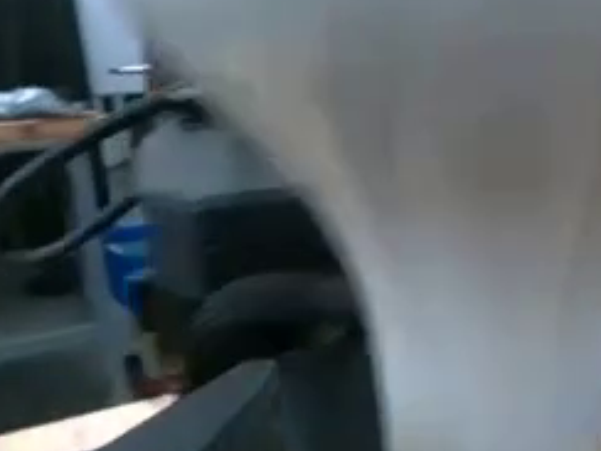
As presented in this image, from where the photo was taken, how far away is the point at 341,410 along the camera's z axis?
0.166 metres

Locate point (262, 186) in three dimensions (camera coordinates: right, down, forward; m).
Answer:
(-0.009, -0.010, 0.198)

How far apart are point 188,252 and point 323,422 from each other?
6.1 cm

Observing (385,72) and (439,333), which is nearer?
(385,72)

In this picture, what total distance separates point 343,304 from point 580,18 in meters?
0.117

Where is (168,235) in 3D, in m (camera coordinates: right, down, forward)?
(-0.033, 0.003, 0.211)

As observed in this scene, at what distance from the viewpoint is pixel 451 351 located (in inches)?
3.98

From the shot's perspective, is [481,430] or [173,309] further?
[173,309]

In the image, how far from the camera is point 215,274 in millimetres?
202

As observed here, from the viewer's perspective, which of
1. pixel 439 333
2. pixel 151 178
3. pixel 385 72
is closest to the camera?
pixel 385 72

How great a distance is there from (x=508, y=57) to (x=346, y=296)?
0.373 feet

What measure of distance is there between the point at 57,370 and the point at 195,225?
247.1 cm

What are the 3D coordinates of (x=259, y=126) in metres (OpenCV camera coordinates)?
(-0.004, -0.012, 0.096)

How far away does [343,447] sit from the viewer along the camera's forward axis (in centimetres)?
15.8

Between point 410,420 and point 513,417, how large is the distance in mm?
15

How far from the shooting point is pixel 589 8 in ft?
0.243

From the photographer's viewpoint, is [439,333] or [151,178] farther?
[151,178]

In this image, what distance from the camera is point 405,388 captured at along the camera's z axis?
10.9 centimetres

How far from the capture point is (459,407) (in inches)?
4.11

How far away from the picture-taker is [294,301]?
0.602 feet

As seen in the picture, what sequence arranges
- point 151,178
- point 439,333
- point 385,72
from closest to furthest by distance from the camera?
point 385,72, point 439,333, point 151,178

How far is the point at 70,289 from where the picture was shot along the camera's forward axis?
2.696 meters
